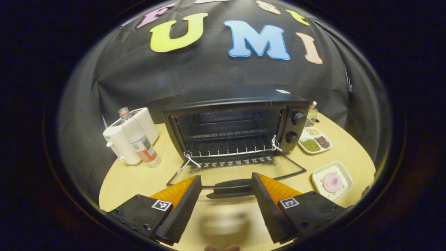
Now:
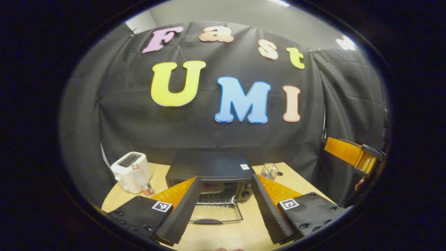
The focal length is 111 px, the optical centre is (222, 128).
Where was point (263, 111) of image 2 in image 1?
[283, 48]
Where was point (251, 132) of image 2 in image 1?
[275, 69]
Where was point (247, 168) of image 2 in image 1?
[287, 92]
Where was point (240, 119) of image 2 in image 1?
[259, 54]
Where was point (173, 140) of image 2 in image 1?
[182, 87]
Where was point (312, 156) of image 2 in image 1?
[342, 107]
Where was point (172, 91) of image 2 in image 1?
[175, 37]
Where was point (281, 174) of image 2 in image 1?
[318, 121]
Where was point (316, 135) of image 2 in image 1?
[342, 83]
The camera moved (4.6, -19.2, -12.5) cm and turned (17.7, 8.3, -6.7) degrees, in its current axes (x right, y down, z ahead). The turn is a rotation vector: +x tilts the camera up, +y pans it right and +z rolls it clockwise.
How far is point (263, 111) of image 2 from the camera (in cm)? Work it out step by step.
Match in image 1: (283, 48)
Lens distortion: too large to triangulate
Depth by eye ≈ 71.3 cm
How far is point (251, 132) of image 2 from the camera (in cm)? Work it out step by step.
Match in image 1: (275, 69)
Lens distortion: too large to triangulate
Depth by eye ≈ 72.7 cm
